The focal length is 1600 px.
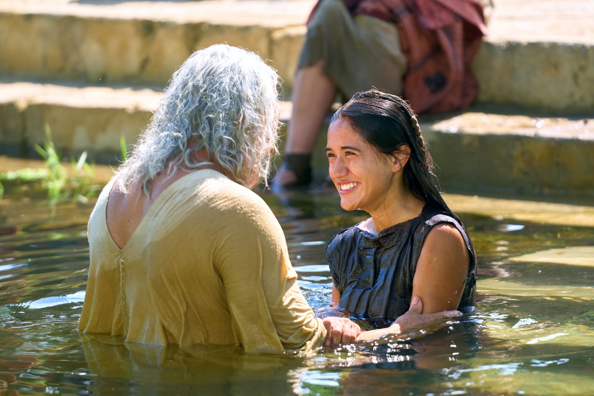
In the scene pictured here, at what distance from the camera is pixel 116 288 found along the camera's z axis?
6.25 meters

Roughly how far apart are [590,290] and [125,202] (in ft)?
10.5

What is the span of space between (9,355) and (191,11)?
13847mm

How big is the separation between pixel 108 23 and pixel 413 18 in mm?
5728

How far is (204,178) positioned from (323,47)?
8726 mm

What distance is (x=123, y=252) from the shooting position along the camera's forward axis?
592cm

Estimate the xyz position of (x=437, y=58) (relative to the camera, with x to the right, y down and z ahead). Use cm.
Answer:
(129, -129, 1473)

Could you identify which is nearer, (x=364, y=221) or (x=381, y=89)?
(x=364, y=221)

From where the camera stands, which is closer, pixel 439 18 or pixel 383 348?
pixel 383 348

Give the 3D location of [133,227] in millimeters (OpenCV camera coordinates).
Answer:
(-606, 110, 5934)

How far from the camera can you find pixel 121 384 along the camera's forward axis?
19.3 ft

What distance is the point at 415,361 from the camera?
6.25 m

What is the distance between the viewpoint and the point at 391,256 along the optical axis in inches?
284

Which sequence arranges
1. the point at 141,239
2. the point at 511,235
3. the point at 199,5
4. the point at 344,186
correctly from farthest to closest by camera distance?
the point at 199,5 > the point at 511,235 > the point at 344,186 > the point at 141,239

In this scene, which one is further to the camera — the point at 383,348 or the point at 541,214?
the point at 541,214

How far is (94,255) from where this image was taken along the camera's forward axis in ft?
20.3

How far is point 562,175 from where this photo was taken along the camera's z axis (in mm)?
13531

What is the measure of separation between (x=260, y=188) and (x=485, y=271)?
5.61m

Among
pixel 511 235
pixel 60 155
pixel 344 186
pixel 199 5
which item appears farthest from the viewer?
pixel 199 5

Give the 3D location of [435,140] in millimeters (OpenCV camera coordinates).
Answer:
(1236, -511, 14289)

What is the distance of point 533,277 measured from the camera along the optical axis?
29.8 ft

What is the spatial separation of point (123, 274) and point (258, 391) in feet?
2.38

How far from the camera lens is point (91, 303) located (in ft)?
21.4
